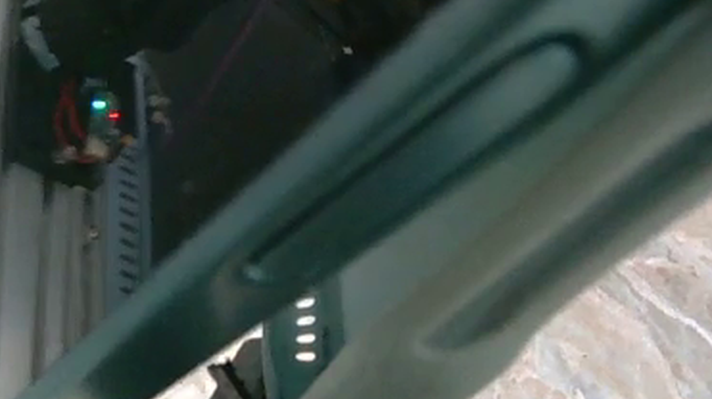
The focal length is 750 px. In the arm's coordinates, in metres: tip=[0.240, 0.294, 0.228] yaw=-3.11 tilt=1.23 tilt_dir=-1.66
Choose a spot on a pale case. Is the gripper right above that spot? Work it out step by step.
Pale case: pixel (597, 217)
Going straight down, the gripper lands: below the image
Gap right in the image ≈ 0.005 m
Gap up in the image ≈ -0.008 m, ignoring height (the point only appears above the landing spot because of the viewpoint)
Image right, in the arm's axes = (cos(yaw), sin(yaw)) = (cos(-3.11), sin(-3.11)) = (-1.000, -0.032)
Image up, in the arm's axes = (-sin(yaw), cos(yaw)) = (0.032, -1.000)
Move = gap right · image right + gap up · image up = 0.005 · (-1.000, -0.032) + (-0.008) · (0.032, -1.000) = (-0.005, 0.008) m
Goal = tip + move = (0.240, 0.294) + (-0.005, 0.008) = (0.235, 0.302) m
Length of the move = √((-0.005)² + 0.008²) = 0.009 m
Lined up (within 0.02 m)? 0.009 < 0.02, so yes
